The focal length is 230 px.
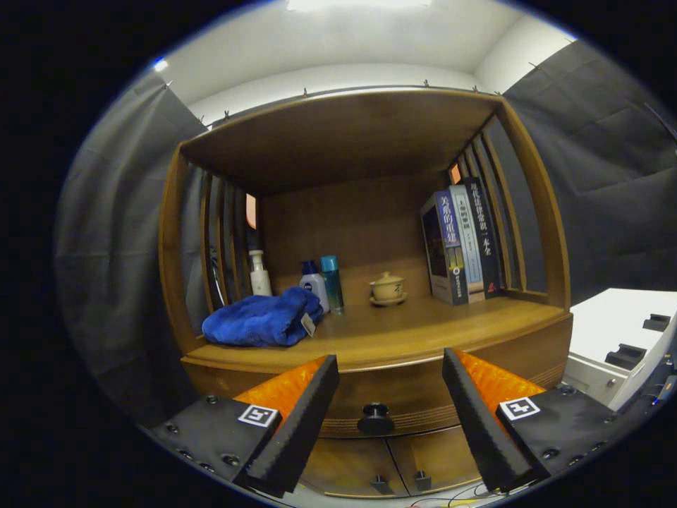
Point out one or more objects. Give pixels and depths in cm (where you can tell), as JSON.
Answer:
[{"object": "countertop", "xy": [423, 331], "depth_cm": 28.1}, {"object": "round dark knob", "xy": [375, 419]}, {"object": "folded blue towel", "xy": [261, 319], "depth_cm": 30.9}, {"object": "small lidded teacup", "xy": [388, 288], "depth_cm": 49.8}]

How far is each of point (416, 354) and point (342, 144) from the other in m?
0.44

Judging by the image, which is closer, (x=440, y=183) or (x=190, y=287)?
(x=440, y=183)

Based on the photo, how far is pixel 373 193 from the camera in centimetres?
61.9

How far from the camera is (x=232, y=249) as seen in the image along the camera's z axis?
0.48m

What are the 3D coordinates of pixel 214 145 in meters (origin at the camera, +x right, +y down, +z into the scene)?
(-0.244, -0.228, 0.339)

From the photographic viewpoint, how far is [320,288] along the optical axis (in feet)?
1.75

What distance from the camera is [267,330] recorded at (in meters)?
0.29

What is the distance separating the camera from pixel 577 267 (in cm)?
66.5

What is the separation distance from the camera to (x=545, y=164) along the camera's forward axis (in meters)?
0.80

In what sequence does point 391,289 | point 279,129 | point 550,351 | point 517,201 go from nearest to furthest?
point 550,351, point 279,129, point 391,289, point 517,201

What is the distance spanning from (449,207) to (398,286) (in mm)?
228

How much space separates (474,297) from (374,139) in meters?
0.41

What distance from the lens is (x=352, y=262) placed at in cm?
61.6

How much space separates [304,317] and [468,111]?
499mm

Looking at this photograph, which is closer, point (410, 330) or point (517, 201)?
point (410, 330)

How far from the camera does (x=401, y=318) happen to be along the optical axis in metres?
0.37

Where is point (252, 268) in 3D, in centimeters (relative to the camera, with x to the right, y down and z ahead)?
(-21.3, 3.8, 54.3)
